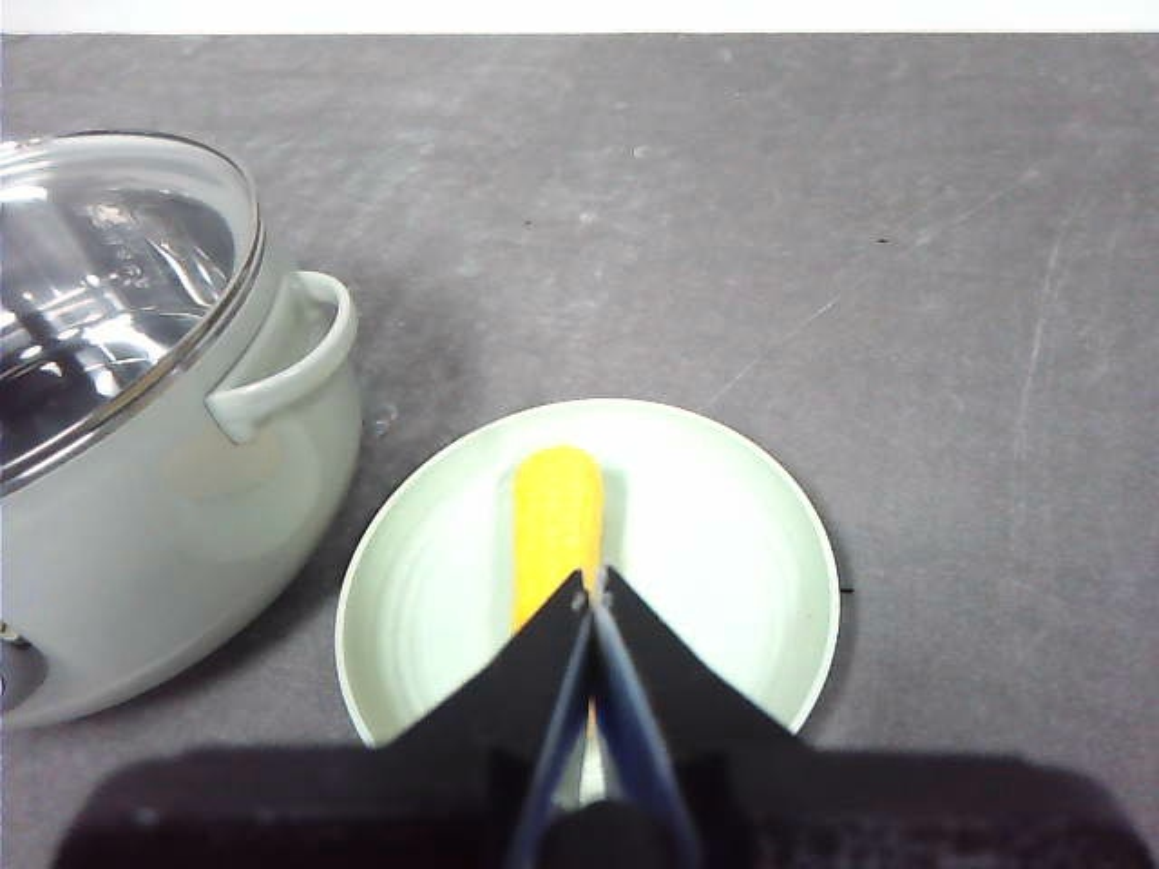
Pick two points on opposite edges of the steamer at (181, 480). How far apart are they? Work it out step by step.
True size ≈ 22.7 cm
Endpoints: (181, 138), (181, 672)
Apparent size = 672 − 138 = 534 px
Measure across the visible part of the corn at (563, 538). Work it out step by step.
True size ≈ 3.7 cm
Endpoints: (513, 538), (602, 538)
Apparent size = 602 − 513 = 89 px
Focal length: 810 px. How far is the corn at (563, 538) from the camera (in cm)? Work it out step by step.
Distance = focal length × true size / apparent size = 810 × 3.7 / 89 = 33.7 cm
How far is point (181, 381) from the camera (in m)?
0.275
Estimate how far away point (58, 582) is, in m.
0.266
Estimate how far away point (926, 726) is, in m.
0.302
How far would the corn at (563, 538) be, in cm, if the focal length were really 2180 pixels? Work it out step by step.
Distance = focal length × true size / apparent size = 2180 × 3.7 / 89 = 90.6 cm
